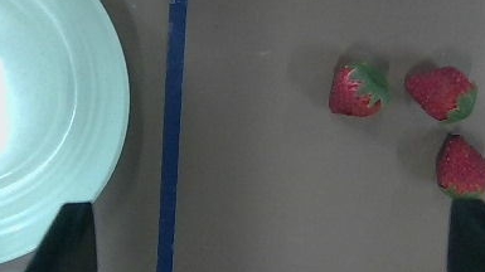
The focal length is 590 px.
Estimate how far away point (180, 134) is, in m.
0.34
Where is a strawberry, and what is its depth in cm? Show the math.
Pixel: (442, 91)
Opposite edges: (424, 72), (467, 115)
Apparent span = sqrt((467 - 424)^2 + (115 - 72)^2) = 61 px
Actual span ≈ 3.4 cm
Depth = focal length * actual span / apparent span = 590 * 3.4 / 61 = 32.9 cm
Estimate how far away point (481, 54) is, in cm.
36.0
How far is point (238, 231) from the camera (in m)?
0.37
